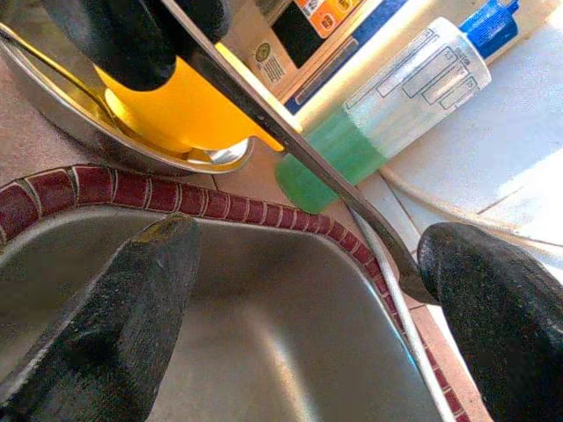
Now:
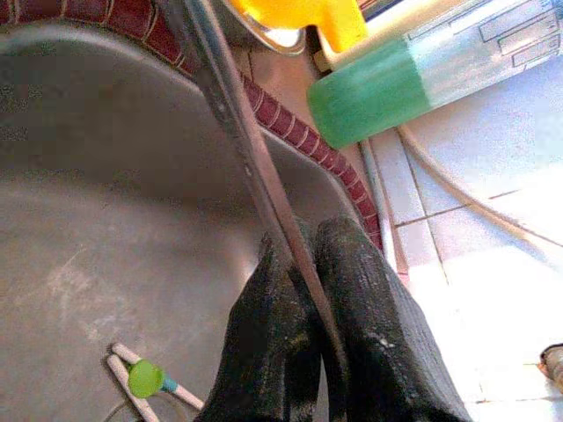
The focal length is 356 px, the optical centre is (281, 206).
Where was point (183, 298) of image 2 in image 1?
[213, 387]
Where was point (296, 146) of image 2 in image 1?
[275, 226]
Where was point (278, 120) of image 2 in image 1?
[251, 212]
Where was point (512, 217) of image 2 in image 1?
[504, 227]
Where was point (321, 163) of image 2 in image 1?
[306, 230]
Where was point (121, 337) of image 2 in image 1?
out of view
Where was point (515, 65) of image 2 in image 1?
[445, 108]
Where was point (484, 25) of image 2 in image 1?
[405, 84]
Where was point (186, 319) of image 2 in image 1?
[219, 407]
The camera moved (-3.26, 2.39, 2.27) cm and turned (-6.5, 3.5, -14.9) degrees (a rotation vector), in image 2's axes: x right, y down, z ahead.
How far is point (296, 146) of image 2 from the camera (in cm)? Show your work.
Match in image 1: (275, 226)
Lens distortion: small
Corrected for the turn = (275, 226) rotated by (6.5, -3.5, 14.9) degrees = (254, 181)
Parallax in x = 254 − 296 = -42 px
Pixels from centre = 254 − 281 = -27 px
Depth = (focal length × move right − pixels from centre × move ahead) ÷ parallax = (356 × (-3.26) − (-27) × 2.27) ÷ (-42) = (-1160.56 − (-61.29)) ÷ (-42) = -1099.27 ÷ (-42) = 26.2 cm
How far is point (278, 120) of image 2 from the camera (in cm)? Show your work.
Match in image 1: (251, 212)
Lens distortion: small
Corrected for the turn = (251, 212) rotated by (6.5, -3.5, 14.9) degrees = (234, 161)
Parallax in x = 234 − 278 = -44 px
Pixels from centre = 234 − 281 = -47 px
Depth = (focal length × move right − pixels from centre × move ahead) ÷ parallax = (356 × (-3.26) − (-47) × 2.27) ÷ (-44) = (-1160.56 − (-106.69)) ÷ (-44) = -1053.87 ÷ (-44) = 24.0 cm
